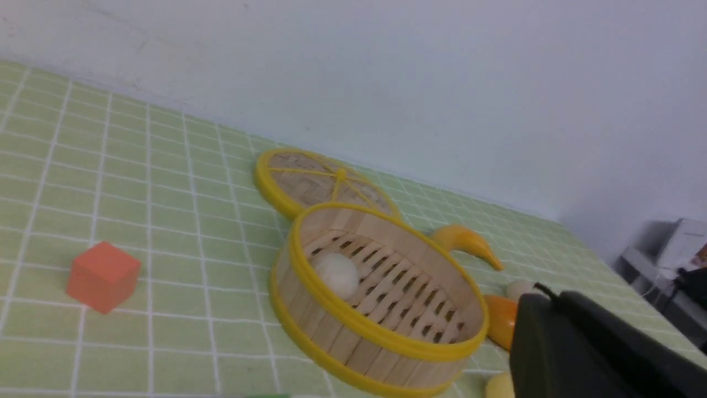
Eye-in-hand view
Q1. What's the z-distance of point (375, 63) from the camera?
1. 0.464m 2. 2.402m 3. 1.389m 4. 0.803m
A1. 4.

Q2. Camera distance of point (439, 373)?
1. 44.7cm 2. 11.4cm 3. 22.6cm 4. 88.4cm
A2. 1.

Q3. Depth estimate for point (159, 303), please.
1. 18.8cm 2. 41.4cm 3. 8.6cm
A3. 2.

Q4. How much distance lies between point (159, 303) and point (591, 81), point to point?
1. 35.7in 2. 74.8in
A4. 1.

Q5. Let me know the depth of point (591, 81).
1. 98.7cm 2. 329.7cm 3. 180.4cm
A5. 1.

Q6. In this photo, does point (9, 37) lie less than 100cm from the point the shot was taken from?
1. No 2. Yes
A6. 2.

